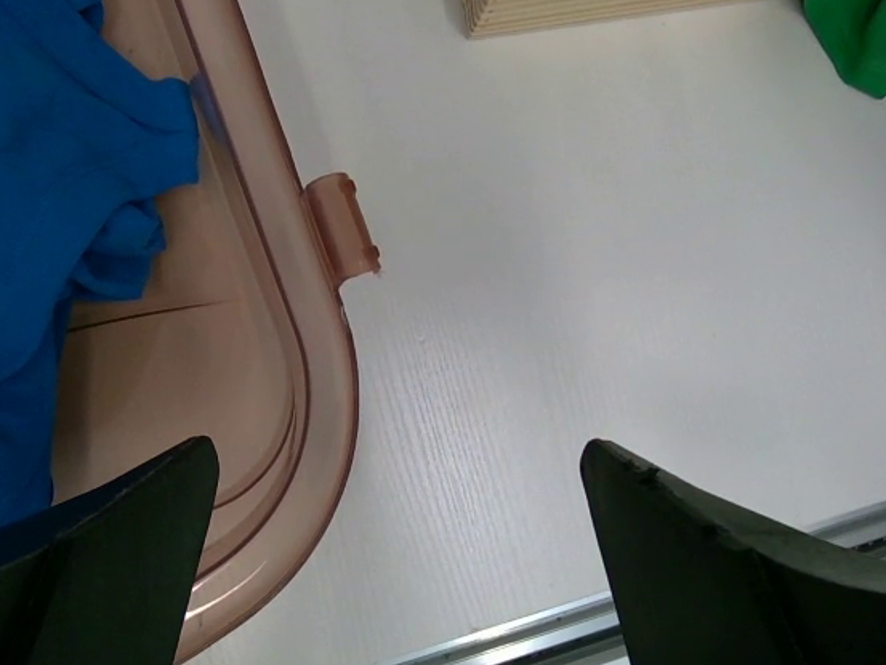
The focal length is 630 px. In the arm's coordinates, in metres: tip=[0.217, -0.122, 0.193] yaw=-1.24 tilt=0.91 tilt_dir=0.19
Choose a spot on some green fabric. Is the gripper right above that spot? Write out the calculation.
Green fabric: pixel (867, 23)
Going straight down, the gripper lands at: (348, 419)
Offset right in the picture ≈ 0.299 m
Offset up in the picture ≈ 0.234 m
Picture right, in the arm's axes = (cos(yaw), sin(yaw)) = (cos(-1.24), sin(-1.24)) = (0.325, -0.946)
Picture up, in the arm's axes = (-sin(yaw), cos(yaw)) = (0.946, 0.325)
Move = offset right · picture right + offset up · picture up = 0.299 · (0.325, -0.946) + 0.234 · (0.946, 0.325) = (0.319, -0.207) m
Goal = tip + move = (0.217, -0.122) + (0.319, -0.207) = (0.536, -0.329) m
Distance to move = √(0.319² + (-0.207)²) = 0.380 m
Lined up (within 0.02 m)? 0.380 ≥ 0.02, so no
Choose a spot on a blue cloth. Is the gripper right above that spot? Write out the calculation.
Blue cloth: pixel (37, 143)
Going straight down, the gripper lands at: (348, 419)
Offset right in the picture ≈ -0.134 m
Offset up in the picture ≈ 0.116 m
Picture right, in the arm's axes = (cos(yaw), sin(yaw)) = (cos(-1.24), sin(-1.24)) = (0.325, -0.946)
Picture up, in the arm's axes = (-sin(yaw), cos(yaw)) = (0.946, 0.325)
Move = offset right · picture right + offset up · picture up = -0.134 · (0.325, -0.946) + 0.116 · (0.946, 0.325) = (0.066, 0.164) m
Goal = tip + move = (0.217, -0.122) + (0.066, 0.164) = (0.283, 0.042) m
Distance to move = √(0.066² + 0.164²) = 0.177 m
Lined up (within 0.02 m)? 0.177 ≥ 0.02, so no
